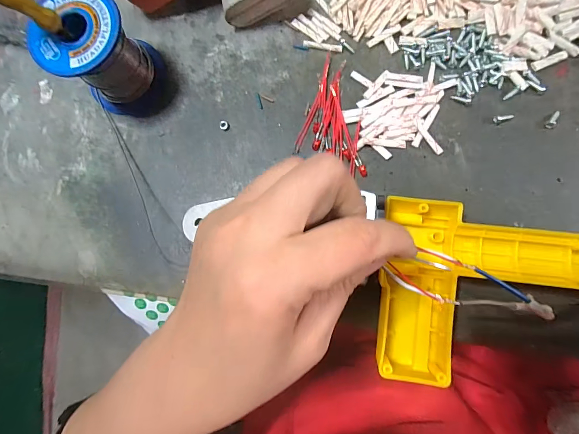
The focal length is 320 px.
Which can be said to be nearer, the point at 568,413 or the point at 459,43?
the point at 459,43

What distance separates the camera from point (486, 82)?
0.758ft

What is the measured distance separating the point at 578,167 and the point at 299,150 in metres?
0.198

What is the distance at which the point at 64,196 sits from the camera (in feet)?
0.864

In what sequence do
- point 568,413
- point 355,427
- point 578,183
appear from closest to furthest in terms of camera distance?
point 578,183 < point 355,427 < point 568,413

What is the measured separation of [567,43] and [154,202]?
1.092 feet

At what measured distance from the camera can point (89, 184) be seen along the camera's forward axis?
26.4 centimetres

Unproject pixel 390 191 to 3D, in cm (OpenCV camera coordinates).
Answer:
(7.7, -1.9, 23.7)

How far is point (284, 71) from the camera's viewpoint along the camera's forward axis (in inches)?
10.04

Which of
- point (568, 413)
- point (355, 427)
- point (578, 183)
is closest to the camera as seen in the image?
point (578, 183)

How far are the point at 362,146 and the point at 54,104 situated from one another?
10.38 inches

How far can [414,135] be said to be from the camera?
234mm

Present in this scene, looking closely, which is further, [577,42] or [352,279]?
[577,42]

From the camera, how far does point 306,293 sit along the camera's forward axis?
108 mm

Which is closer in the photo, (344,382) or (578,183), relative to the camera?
(578,183)

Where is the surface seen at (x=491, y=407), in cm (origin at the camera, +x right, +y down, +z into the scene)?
(19.4, 18.3, 30.0)

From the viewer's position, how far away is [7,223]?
269 millimetres

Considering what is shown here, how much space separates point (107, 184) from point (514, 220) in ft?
1.026

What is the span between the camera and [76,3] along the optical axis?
0.211 metres

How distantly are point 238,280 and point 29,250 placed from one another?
0.252 meters

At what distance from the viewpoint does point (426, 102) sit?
0.233 metres

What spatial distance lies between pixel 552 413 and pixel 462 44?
38.3cm

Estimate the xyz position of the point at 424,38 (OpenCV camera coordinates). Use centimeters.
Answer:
(10.4, -13.7, 24.0)
